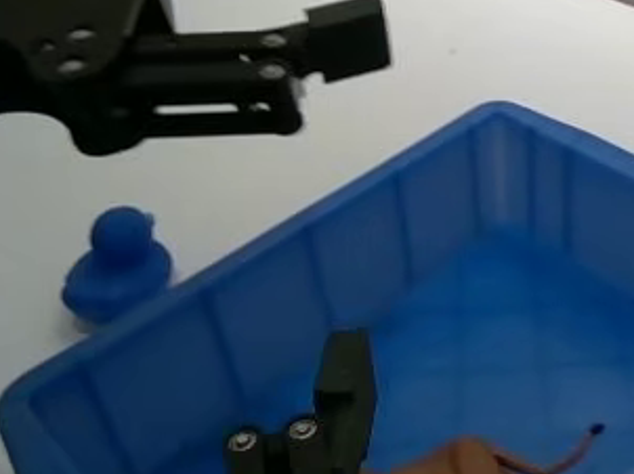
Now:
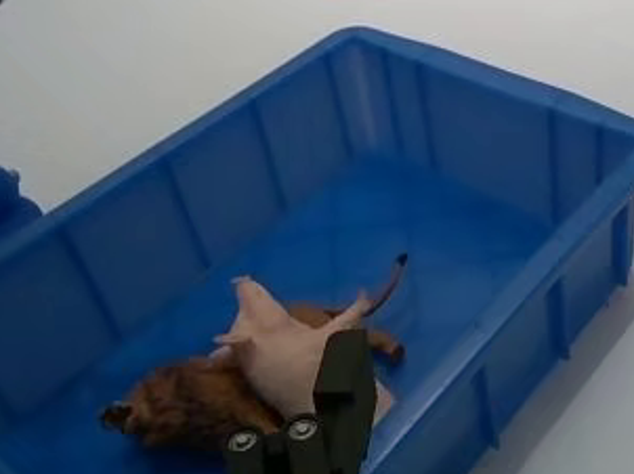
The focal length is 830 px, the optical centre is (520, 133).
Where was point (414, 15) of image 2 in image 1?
[543, 82]
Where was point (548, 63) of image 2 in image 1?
out of view
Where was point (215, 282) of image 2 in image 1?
hidden
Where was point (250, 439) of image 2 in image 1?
on the gripper
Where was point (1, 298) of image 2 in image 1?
[140, 360]
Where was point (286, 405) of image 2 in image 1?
out of view
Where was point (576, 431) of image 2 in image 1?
out of view
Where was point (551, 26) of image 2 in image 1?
out of view
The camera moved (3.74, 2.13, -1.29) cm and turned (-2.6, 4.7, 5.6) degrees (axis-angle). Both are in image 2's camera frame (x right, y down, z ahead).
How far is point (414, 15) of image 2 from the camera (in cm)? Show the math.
Match in image 1: (543, 82)
Lens distortion: small
Without the rotation = (543, 82) rotated by (2.6, -4.7, -5.6) degrees = (468, 45)
Disparity in x = 468 - 414 = 54 px
Pixels from centre = 468 - 520 = -52 px
Depth = (focal length * move right - pixels from centre * move ahead) / disparity = (830 * 3.74 - (-52) * (-1.29)) / 54 = (3104.2 - 67.08) / 54 = 3037.12 / 54 = 56.2 cm
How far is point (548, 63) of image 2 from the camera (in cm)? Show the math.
Match in image 1: out of view, so can't triangulate
Depth by eye ~ 50.4 cm
